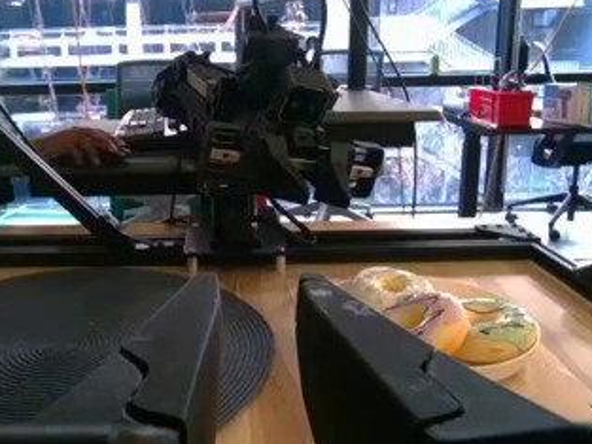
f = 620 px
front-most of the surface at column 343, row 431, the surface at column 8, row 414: the surface at column 343, row 431
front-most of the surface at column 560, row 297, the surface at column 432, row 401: the surface at column 432, row 401
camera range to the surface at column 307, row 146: 58.9cm
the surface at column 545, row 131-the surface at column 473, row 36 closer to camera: the surface at column 545, row 131
